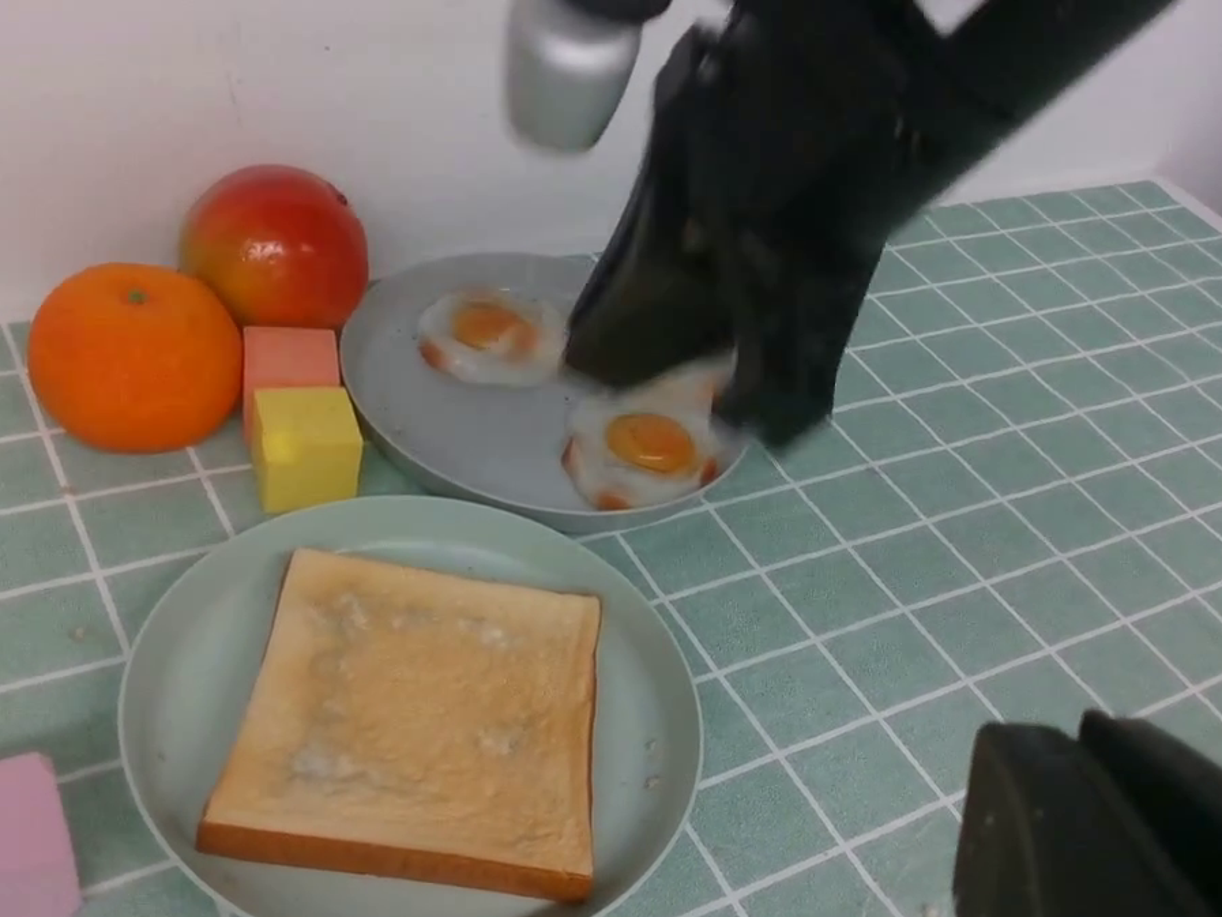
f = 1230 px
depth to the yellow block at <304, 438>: 45.4 cm
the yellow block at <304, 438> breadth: 3.9 cm
